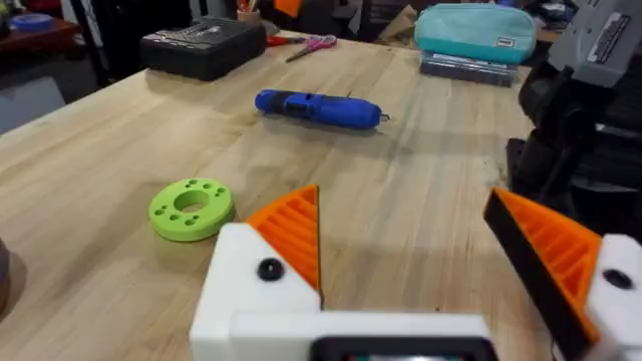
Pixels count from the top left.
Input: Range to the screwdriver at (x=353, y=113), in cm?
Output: Roughly 55.4 cm from the viewpoint.
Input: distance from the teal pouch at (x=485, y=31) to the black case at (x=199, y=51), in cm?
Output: My estimate is 56.0 cm.
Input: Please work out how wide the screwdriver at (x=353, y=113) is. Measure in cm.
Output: That'd be about 4.2 cm.
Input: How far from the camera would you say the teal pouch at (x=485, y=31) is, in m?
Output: I'd estimate 0.727 m.
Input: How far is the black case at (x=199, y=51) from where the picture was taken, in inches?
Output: 27.0 in or so.
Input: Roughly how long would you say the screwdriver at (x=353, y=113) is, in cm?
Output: I'd put the screwdriver at (x=353, y=113) at 22.3 cm.
